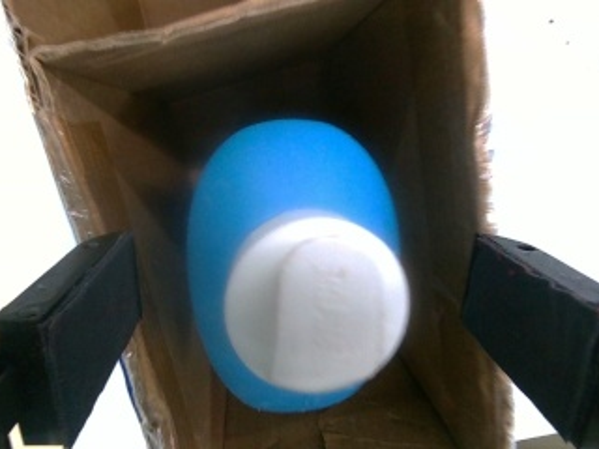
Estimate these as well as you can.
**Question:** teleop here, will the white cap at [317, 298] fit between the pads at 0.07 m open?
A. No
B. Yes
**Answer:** B

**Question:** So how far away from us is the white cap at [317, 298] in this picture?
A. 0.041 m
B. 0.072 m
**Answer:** B

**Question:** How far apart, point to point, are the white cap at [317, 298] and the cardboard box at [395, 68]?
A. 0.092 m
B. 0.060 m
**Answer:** A

